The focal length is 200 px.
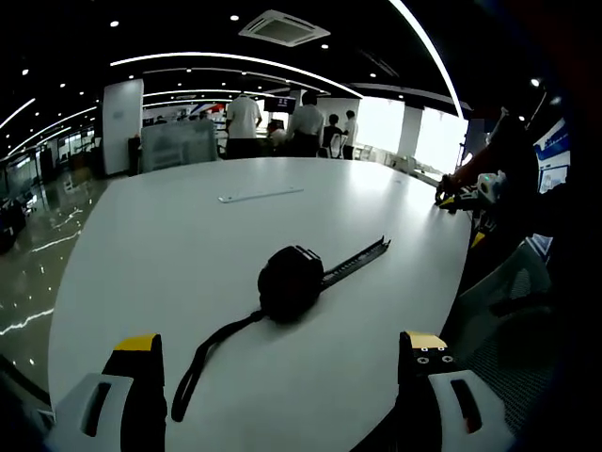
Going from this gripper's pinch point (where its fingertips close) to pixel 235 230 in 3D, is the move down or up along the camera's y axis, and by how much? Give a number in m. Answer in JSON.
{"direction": "up", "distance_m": 0.077}

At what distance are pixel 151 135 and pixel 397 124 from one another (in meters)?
5.947

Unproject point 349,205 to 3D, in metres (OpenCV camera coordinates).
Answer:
(0.174, -0.102, 0.589)

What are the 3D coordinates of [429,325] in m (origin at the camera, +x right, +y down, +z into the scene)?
(0.215, 0.136, 0.238)

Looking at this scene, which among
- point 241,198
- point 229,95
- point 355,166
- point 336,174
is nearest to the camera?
point 241,198

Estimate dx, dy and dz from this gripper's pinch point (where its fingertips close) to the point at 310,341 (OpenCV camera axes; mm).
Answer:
(19, 66, 105)

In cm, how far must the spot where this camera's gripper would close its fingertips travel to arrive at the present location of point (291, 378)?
11.2

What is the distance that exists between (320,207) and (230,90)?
6813mm

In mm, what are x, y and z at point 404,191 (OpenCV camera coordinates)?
(563, -238, 865)

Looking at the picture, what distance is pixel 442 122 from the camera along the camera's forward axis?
344.5 centimetres

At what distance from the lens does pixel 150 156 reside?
36.41 inches

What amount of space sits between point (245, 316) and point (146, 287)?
17.2 centimetres

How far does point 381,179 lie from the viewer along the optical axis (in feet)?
3.288

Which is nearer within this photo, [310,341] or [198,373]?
[198,373]

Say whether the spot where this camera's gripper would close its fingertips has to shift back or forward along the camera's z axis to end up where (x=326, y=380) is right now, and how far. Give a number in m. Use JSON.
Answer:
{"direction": "forward", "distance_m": 0.062}

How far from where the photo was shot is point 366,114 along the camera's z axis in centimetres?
512.8

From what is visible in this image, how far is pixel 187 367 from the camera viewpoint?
16.7cm

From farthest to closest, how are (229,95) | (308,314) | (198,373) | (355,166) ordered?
(229,95)
(355,166)
(308,314)
(198,373)

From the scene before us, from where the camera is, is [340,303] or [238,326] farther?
[340,303]

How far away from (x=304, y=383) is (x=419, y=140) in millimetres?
5969

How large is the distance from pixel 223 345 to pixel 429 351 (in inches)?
8.34

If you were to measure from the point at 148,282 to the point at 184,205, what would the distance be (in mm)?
295

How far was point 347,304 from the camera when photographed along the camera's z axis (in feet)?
0.898

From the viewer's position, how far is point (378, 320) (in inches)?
9.86

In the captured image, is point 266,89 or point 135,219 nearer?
point 135,219

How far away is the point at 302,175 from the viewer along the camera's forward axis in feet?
2.713

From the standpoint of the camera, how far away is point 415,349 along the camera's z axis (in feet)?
0.249
